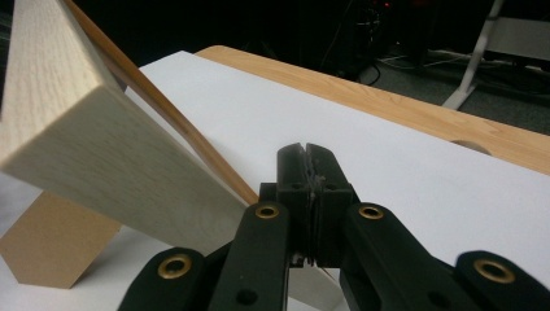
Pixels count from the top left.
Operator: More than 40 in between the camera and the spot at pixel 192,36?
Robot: Yep
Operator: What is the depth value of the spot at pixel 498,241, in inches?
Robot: 9
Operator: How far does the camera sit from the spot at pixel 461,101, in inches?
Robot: 56
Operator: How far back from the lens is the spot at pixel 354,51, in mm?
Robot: 1619
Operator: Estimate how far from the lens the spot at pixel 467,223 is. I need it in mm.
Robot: 232
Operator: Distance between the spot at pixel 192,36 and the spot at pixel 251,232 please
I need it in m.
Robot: 1.32
